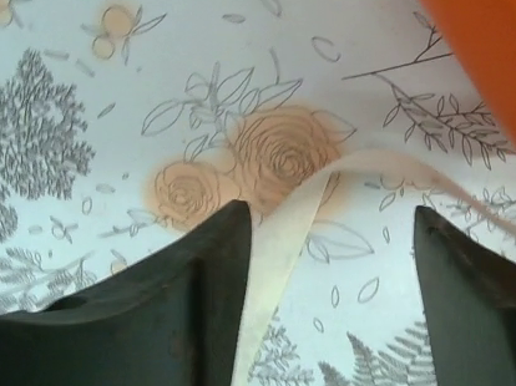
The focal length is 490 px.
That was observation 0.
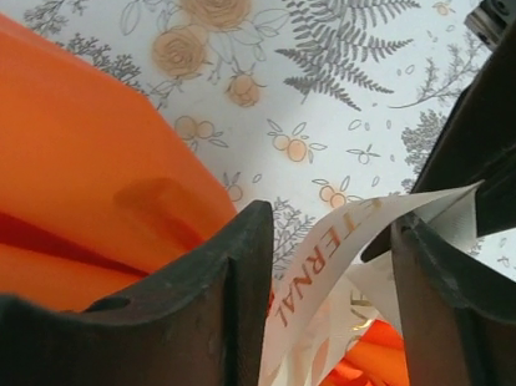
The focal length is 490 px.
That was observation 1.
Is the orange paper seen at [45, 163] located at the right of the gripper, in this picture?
no
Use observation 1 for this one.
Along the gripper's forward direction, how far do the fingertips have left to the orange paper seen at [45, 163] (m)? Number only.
0.016
